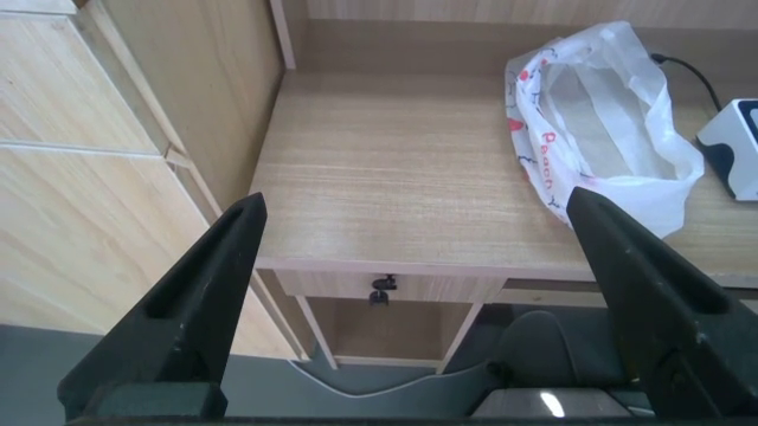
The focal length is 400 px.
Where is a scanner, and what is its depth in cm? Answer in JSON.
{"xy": [738, 141], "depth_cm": 46.2}
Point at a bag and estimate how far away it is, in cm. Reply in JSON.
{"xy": [592, 118], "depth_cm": 54.3}
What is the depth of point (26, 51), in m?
0.282
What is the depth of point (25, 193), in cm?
44.4
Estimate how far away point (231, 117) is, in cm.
46.6
